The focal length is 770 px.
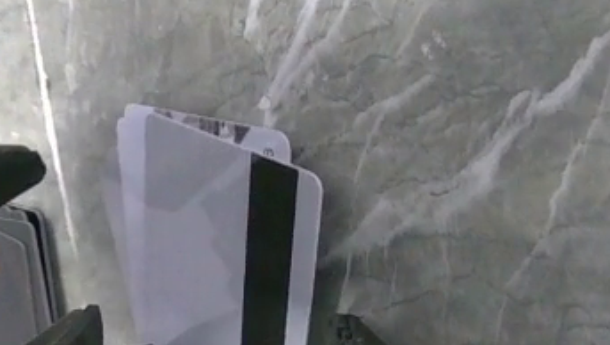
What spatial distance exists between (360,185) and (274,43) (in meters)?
0.033

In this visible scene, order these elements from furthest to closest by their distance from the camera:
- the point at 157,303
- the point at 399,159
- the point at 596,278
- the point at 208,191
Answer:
1. the point at 157,303
2. the point at 208,191
3. the point at 399,159
4. the point at 596,278

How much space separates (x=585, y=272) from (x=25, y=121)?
17.4 cm

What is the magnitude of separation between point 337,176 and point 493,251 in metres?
0.034

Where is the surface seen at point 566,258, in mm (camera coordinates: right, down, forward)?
(39, 13, 118)

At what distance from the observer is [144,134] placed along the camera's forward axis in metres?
0.182

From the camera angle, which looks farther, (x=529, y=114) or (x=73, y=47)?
(x=73, y=47)

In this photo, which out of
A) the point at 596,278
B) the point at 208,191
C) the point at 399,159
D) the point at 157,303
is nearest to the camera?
the point at 596,278

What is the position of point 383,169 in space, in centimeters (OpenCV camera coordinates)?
(1.4, 0.0, 13.9)

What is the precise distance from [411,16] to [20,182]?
123 mm

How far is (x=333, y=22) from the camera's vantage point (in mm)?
141

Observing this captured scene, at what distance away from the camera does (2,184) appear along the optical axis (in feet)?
0.651

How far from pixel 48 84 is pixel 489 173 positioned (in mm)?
140

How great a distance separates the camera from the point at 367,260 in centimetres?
14.5

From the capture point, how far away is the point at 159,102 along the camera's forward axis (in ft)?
0.596

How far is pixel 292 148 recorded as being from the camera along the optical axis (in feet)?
0.504

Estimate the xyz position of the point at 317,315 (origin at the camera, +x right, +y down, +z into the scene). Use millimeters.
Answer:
(2, 29, 157)

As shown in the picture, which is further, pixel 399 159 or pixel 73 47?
pixel 73 47

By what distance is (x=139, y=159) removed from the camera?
0.609 feet

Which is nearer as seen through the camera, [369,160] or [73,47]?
[369,160]

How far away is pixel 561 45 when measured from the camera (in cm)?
11.3

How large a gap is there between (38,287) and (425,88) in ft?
0.514

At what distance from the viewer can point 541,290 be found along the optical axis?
121 mm
